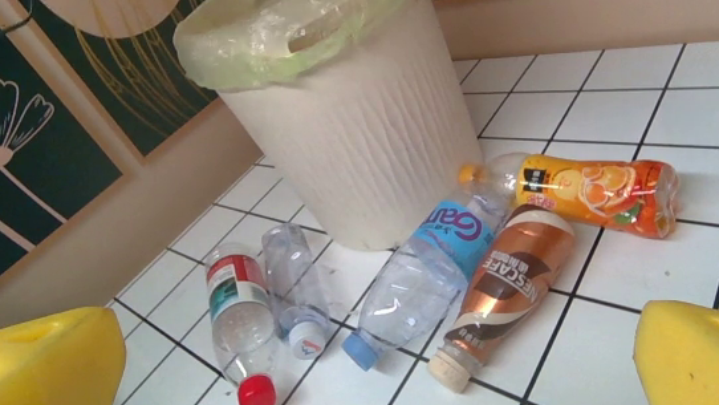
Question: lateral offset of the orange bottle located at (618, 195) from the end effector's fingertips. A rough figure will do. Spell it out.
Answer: Right by twenty-one centimetres.

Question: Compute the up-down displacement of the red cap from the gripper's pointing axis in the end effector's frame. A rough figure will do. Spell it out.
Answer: Down by thirty-two centimetres.

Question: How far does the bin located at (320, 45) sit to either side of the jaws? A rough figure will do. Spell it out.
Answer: Left by four centimetres.

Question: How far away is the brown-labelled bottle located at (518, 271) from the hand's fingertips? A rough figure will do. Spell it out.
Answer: Thirty-five centimetres.

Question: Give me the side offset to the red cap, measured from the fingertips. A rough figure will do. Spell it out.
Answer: Left by ten centimetres.

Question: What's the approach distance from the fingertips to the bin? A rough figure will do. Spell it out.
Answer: Thirty-five centimetres.

